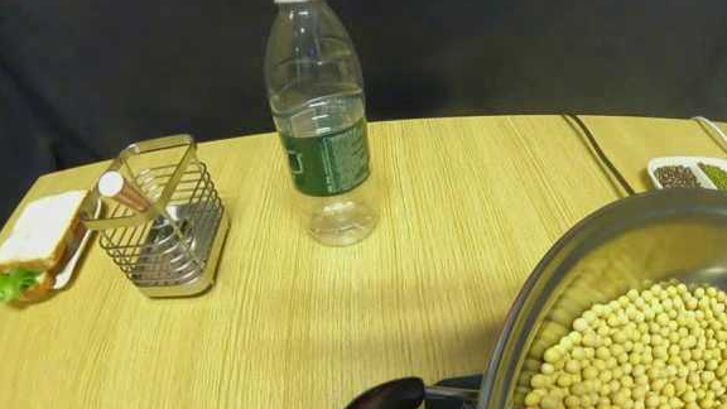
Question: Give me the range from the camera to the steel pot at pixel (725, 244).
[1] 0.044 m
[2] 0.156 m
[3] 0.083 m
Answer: [2]

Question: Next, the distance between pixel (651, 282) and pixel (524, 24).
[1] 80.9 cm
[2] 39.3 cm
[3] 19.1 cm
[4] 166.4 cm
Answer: [2]

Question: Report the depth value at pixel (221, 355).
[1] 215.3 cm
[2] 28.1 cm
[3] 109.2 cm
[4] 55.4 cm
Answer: [2]

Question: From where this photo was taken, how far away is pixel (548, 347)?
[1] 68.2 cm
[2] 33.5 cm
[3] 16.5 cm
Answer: [3]

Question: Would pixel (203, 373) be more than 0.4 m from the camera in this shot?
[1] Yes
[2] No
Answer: [2]

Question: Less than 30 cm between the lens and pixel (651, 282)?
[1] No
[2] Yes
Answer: [2]

